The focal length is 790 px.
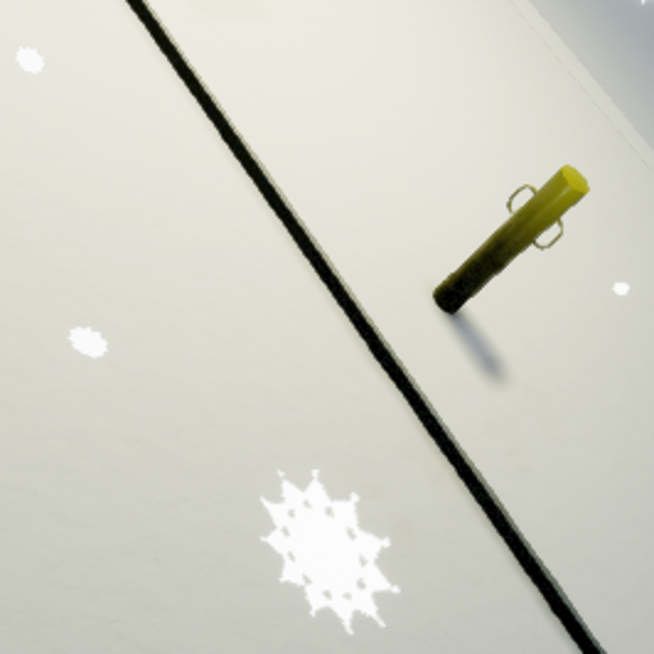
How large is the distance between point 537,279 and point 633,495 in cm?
180

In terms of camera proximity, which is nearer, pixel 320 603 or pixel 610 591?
pixel 320 603

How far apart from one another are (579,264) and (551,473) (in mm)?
2316

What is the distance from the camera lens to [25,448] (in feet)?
11.1

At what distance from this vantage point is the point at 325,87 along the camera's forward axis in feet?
20.6

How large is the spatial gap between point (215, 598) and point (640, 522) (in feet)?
10.2

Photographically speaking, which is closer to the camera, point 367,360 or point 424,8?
point 367,360

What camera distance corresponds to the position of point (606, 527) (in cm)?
502

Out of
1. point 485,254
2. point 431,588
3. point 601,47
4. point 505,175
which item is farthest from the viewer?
point 601,47

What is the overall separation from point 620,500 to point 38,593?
3814 mm

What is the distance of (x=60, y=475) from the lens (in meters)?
3.40

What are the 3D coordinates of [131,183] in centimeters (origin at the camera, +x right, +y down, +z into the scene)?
(-119, -83, 476)

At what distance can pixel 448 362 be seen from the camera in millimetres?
5124

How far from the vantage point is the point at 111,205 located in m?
4.56

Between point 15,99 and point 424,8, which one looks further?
point 424,8

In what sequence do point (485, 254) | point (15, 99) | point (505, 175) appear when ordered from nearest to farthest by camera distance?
point (15, 99)
point (485, 254)
point (505, 175)

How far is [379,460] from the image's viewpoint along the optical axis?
4.52 meters

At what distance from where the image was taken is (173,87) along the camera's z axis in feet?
18.1

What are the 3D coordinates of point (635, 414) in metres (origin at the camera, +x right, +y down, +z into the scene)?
(2.21, 0.68, 5.95)

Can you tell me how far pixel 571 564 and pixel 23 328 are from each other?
335cm

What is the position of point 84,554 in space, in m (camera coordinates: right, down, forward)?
(-1.07, 1.00, 3.25)

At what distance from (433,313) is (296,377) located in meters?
1.24

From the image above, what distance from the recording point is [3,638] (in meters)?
2.88
